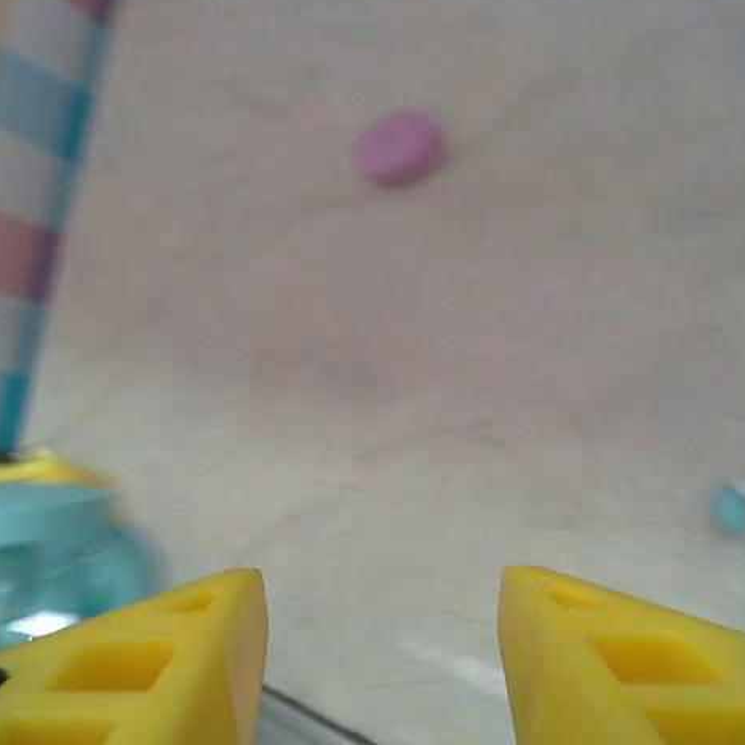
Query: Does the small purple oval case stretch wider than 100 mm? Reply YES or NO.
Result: NO
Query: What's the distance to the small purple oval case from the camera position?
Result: Looks like 422 mm.
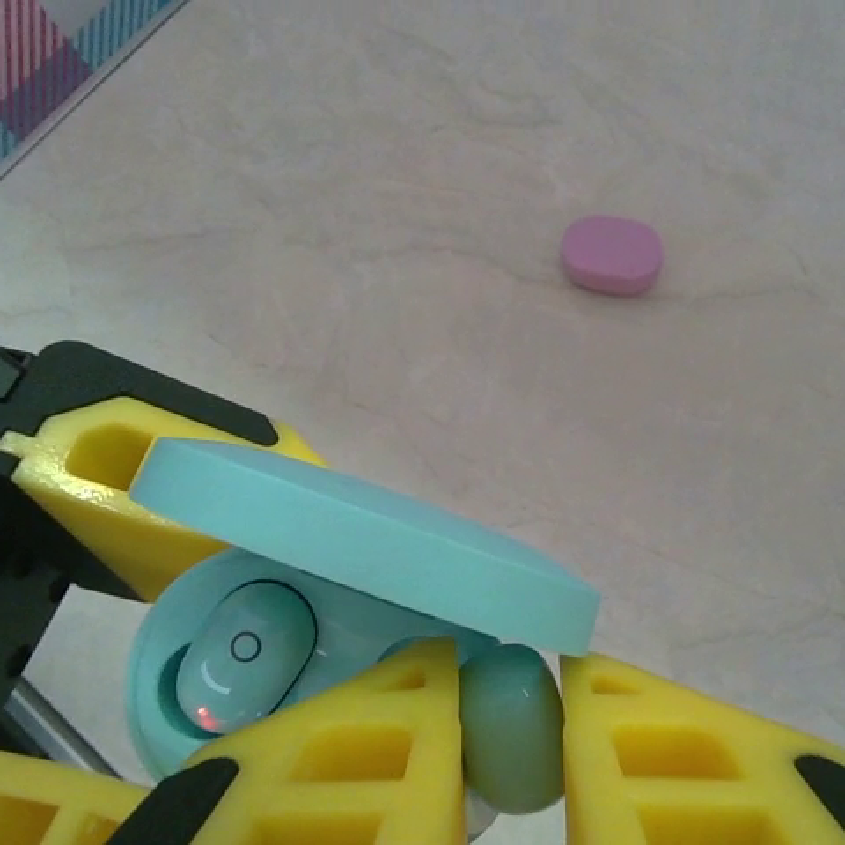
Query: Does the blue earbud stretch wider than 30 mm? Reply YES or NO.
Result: NO
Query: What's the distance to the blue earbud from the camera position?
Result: Looks like 95 mm.
